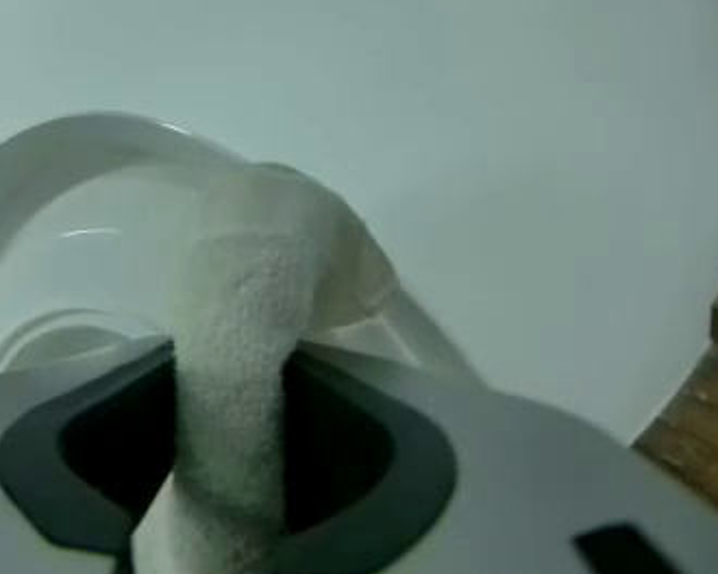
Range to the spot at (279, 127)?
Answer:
24 centimeters
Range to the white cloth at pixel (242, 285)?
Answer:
9 centimeters
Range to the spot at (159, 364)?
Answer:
8 centimeters
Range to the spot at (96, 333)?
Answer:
14 centimeters
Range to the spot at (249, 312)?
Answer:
9 centimeters
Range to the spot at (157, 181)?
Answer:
17 centimeters
